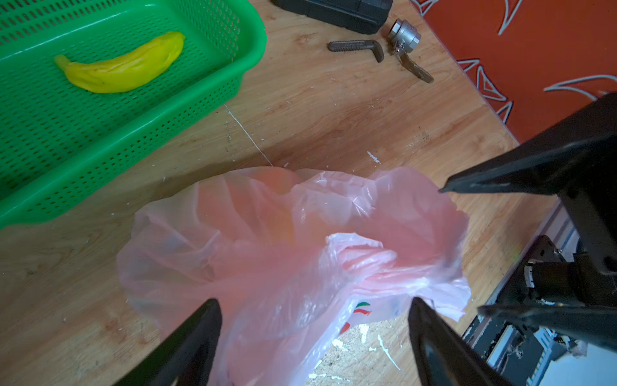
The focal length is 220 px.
[request] How far forward of the tool tip is the knot @ [362, 259], along the tool axis (cm)?
[reply] 3.6 centimetres
[request] From the wrist camera, does the knot @ [362, 259] show up left or right of the gripper?
[reply] right
